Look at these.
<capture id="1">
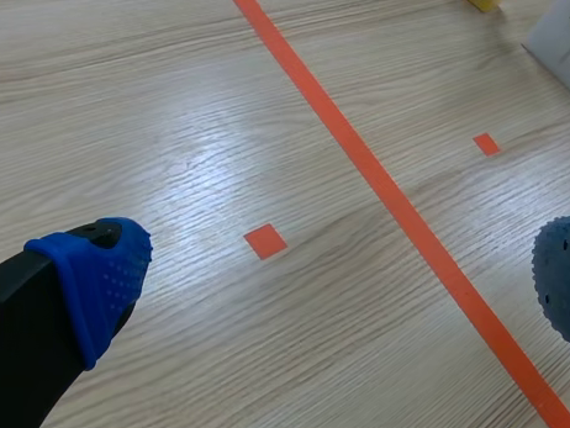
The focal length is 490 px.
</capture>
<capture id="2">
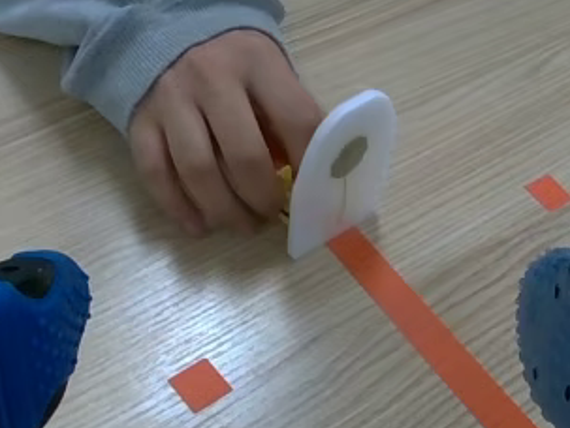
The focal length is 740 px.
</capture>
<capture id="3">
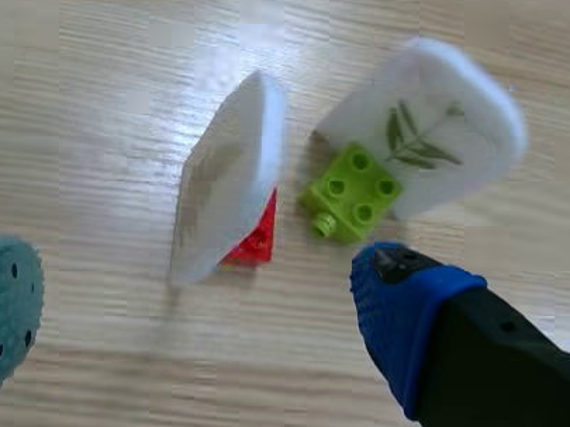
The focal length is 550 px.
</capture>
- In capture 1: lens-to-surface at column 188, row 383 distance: 25.3 centimetres.
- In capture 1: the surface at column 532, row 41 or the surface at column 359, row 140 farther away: The surface at column 532, row 41.
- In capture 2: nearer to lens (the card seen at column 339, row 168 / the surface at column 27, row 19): The card seen at column 339, row 168.
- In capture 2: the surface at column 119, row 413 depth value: 30.1 centimetres.
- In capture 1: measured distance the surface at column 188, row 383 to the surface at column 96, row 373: 4.6 centimetres.
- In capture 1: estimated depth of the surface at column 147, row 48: 36.4 centimetres.
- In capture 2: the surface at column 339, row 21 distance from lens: 46.8 centimetres.
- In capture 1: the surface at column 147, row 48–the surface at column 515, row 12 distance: 37.8 centimetres.
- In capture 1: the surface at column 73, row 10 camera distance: 36.7 centimetres.
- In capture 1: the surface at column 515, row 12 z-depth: 49.6 centimetres.
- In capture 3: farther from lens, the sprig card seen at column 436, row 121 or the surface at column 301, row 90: The surface at column 301, row 90.
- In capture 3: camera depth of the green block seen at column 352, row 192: 24.8 centimetres.
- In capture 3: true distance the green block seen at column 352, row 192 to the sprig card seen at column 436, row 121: 5.5 centimetres.
